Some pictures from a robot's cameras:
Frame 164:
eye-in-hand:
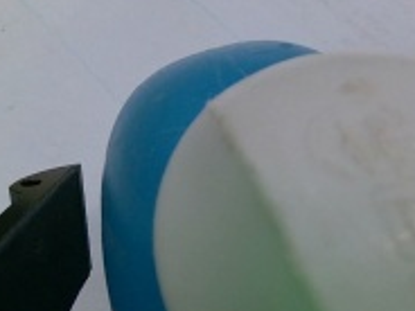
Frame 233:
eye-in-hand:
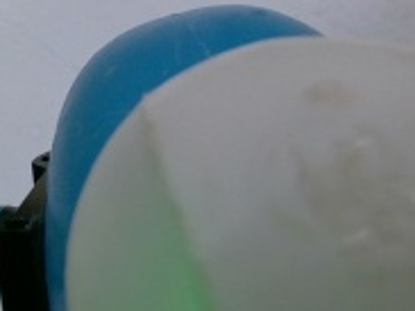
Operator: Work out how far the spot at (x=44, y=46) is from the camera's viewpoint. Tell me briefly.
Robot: 28.9 cm from the camera.
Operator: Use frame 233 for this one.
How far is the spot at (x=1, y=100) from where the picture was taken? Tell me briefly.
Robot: I'd say 27.8 cm.
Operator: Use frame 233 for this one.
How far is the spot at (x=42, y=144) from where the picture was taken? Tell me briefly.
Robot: Approximately 26.7 cm.
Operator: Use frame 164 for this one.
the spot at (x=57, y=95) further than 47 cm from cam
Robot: Nope.
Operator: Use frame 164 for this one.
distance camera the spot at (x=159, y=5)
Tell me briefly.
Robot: 28.8 cm or so.
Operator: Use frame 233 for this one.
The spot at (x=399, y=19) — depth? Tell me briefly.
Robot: Roughly 28.3 cm.
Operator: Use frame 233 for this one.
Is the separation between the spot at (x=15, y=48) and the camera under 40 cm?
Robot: Yep.
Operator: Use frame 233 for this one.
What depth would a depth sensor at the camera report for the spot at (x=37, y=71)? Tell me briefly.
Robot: 28.4 cm, roughly.
